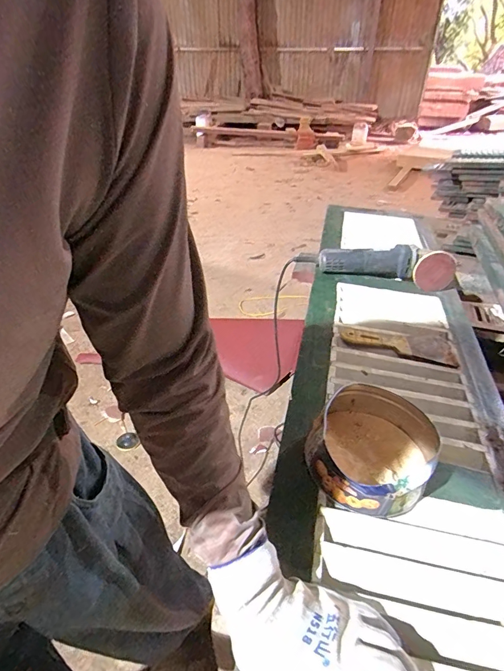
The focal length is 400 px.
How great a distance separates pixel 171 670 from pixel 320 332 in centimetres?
88.7

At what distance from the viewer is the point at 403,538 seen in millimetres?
421

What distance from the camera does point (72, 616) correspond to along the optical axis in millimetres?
402

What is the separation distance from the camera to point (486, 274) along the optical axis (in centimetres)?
118.5

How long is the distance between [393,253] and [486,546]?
0.642 m

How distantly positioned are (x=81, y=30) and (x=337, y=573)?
17.88 inches

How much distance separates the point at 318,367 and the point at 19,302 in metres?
0.513

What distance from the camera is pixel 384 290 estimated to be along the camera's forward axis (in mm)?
881

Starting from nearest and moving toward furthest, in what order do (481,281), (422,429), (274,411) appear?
(422,429) < (481,281) < (274,411)

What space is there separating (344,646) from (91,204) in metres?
0.355

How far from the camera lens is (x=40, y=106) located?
171 mm

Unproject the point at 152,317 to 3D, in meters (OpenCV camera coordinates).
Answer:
(-0.069, -0.012, 0.280)

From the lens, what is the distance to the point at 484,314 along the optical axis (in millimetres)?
1938

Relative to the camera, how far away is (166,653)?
723 mm

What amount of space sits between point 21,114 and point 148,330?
0.485 feet

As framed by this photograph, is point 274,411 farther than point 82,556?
Yes

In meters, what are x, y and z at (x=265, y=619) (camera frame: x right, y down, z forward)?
(0.011, 0.227, 0.305)

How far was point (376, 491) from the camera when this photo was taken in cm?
40.0

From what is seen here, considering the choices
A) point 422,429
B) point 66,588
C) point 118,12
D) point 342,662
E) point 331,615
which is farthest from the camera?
point 422,429

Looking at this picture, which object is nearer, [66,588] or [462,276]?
[66,588]

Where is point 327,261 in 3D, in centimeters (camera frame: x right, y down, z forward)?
(16.8, -16.4, 89.7)

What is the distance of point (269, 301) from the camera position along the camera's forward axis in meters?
2.419

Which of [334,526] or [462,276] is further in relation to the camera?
[462,276]
